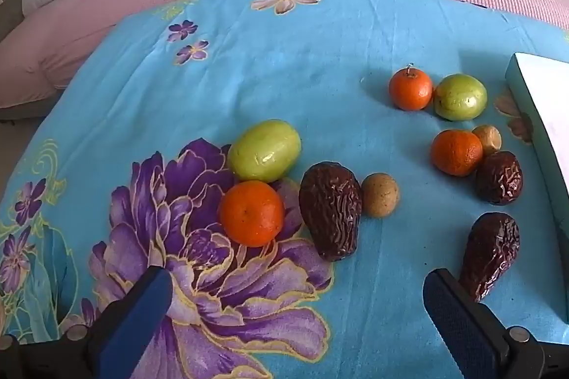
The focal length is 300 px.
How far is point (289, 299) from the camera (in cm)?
15.8
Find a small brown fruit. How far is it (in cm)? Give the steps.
Position in the image: (379, 187)
Endpoints: (379, 172), (383, 217)
Span in the image = √((383 - 379)² + (217 - 172)²) = 45 px
Actual span ≈ 2.6 cm
Depth = focal length × actual span / span in the image = 300 × 2.6 / 45 = 17.3 cm
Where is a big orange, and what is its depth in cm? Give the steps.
Position in the image: (250, 209)
Endpoints: (230, 188), (272, 238)
Span in the image = √((272 - 230)² + (238 - 188)²) = 65 px
Actual span ≈ 3.7 cm
Depth = focal length × actual span / span in the image = 300 × 3.7 / 65 = 17.1 cm
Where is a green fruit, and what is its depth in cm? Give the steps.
Position in the image: (264, 154)
Endpoints: (239, 179), (291, 126)
Span in the image = √((291 - 239)² + (179 - 126)²) = 74 px
Actual span ≈ 4.7 cm
Depth = focal length × actual span / span in the image = 300 × 4.7 / 74 = 19.1 cm
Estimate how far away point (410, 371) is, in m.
0.128
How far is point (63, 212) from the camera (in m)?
0.203
